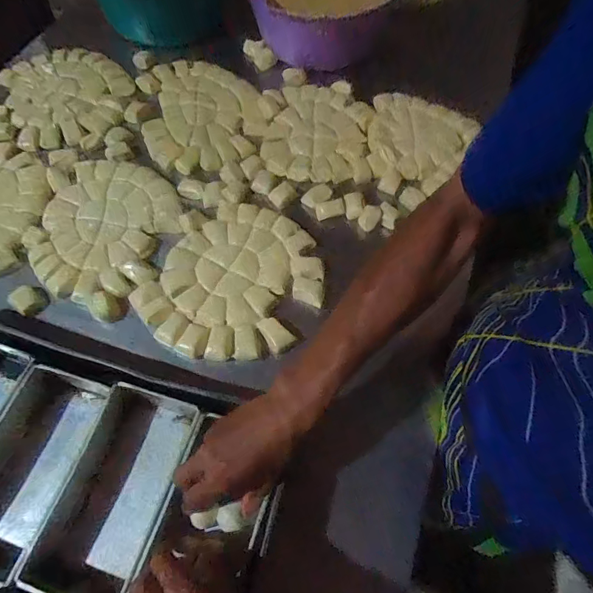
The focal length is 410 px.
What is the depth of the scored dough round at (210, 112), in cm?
71.0
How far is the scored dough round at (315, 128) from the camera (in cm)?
69.7
